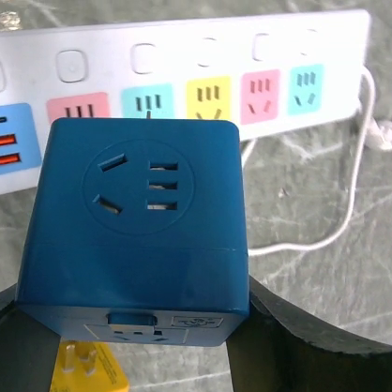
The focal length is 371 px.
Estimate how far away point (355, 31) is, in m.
0.265
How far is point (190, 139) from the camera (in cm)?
11.1
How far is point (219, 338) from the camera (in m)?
0.117
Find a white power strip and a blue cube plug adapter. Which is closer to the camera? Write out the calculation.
White power strip: at (36, 55), depth ≈ 18.1 cm
Blue cube plug adapter: at (130, 215), depth ≈ 9.9 cm
Comparison: 9.9 < 18.1
Closer to the camera: blue cube plug adapter
